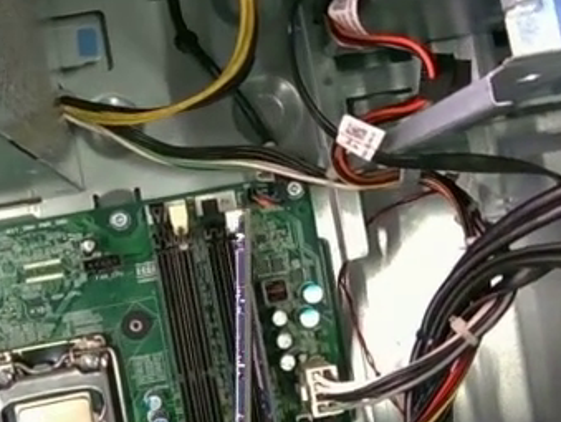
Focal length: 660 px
- Let me know the depth of pixel (57, 76).
1: 256 mm 2: 104 mm 3: 163 mm 4: 402 mm
- 1
- From where this photo was taken, how far away is pixel (520, 128)?
1: 248 mm 2: 494 mm
- 1
- how far is it pixel (520, 128) to pixel (57, 76)
1: 119 mm 2: 176 mm
- 2
- What's the distance from my viewpoint to pixel (116, 30)?
1: 137 mm 2: 567 mm 3: 279 mm 4: 1153 mm
- 3
- Please tell me the depth of pixel (217, 278) as seen from the camera.
1: 261 mm 2: 489 mm
- 1
- Verify: pixel (432, 167) has smaller depth from the camera than pixel (100, 326).
1: No 2: Yes
- 2
- So how far is pixel (432, 167) from pixel (116, 30)?
1: 31 mm 2: 67 mm 3: 147 mm 4: 14 mm
- 3
